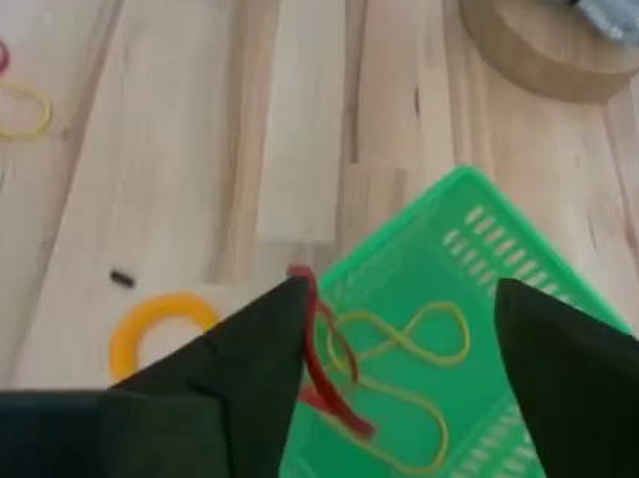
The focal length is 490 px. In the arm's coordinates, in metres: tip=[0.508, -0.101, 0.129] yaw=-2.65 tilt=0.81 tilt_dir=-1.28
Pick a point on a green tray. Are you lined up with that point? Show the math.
Green tray: at (461, 240)
Spot straight below the gripper: (333, 367)
Error right in the picture ≈ 0.062 m
Error up in the picture ≈ 0.062 m
Picture right, in the arm's axes = (cos(yaw), sin(yaw)) = (cos(-2.65), sin(-2.65)) = (-0.882, -0.472)
Picture up, in the arm's axes = (-sin(yaw), cos(yaw)) = (0.472, -0.882)
Move = error right * picture right + error up * picture up = 0.062 * (-0.882, -0.472) + 0.062 * (0.472, -0.882) = (-0.025, -0.084) m
Goal = tip + move = (0.508, -0.101) + (-0.025, -0.084) = (0.483, -0.185) m
Length of the move = sqrt((-0.025)^2 + (-0.084)^2) = 0.088 m
Lined up (within 0.02 m)? 0.088 >= 0.02, so no
